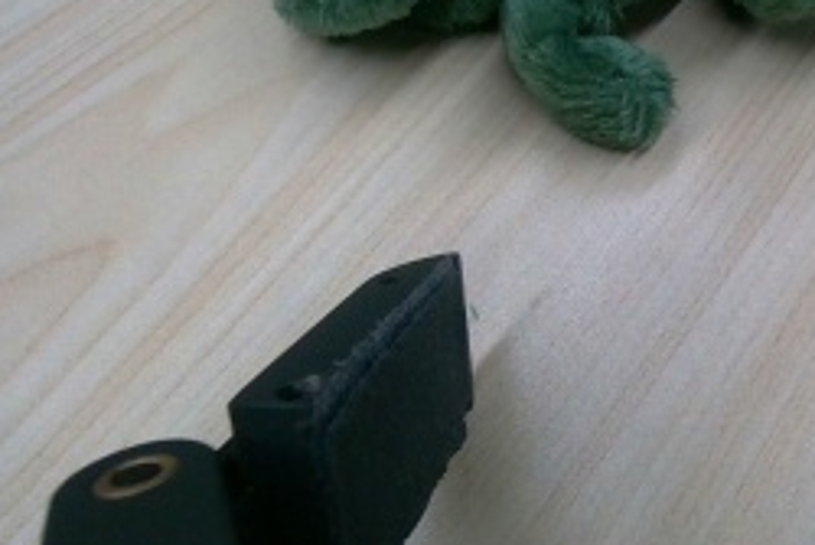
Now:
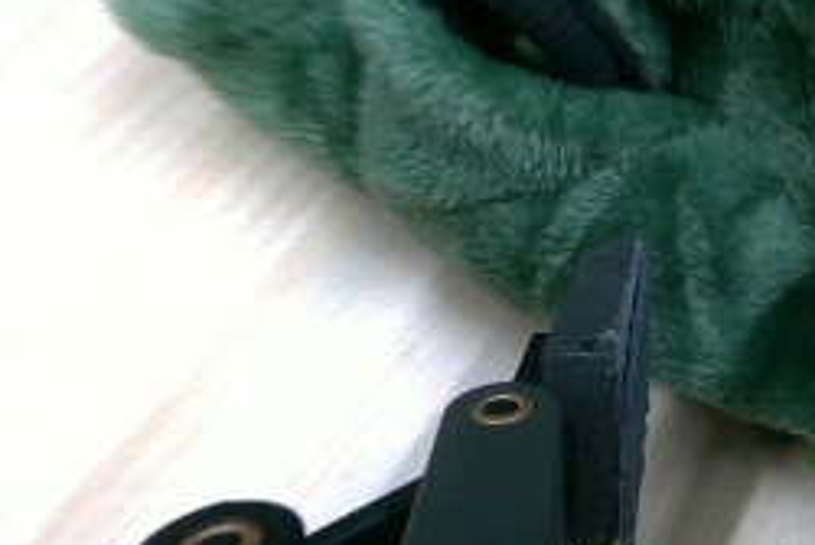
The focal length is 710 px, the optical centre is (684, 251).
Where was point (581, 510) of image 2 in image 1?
on the gripper
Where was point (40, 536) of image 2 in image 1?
out of view
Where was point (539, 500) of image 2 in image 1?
on the gripper
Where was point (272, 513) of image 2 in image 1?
on the gripper
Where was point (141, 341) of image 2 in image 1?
out of view
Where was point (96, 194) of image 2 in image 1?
out of view
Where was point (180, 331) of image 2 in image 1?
out of view
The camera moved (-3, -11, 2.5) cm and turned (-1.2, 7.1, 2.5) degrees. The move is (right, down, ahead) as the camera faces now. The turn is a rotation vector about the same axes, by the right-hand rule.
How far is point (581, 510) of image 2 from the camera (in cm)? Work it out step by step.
Match in image 1: it moves with the camera, so can't triangulate
Depth ~ 7.6 cm
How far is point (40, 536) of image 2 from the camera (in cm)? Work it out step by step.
Match in image 1: out of view, so can't triangulate
Depth ~ 10.9 cm
